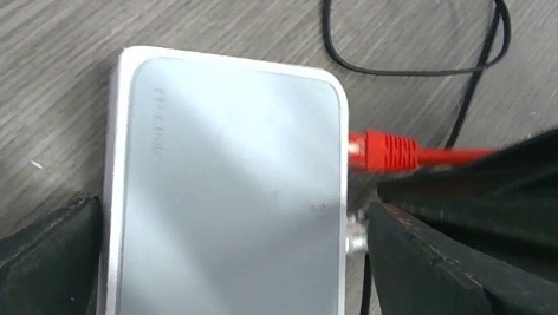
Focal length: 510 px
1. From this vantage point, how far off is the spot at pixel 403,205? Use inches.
7.0
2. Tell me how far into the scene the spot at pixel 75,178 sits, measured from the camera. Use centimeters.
14.6
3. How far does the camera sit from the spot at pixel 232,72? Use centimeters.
13.9
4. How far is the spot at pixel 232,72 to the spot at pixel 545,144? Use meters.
0.113
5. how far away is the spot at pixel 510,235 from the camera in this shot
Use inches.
6.1
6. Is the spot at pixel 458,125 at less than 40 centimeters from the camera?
yes
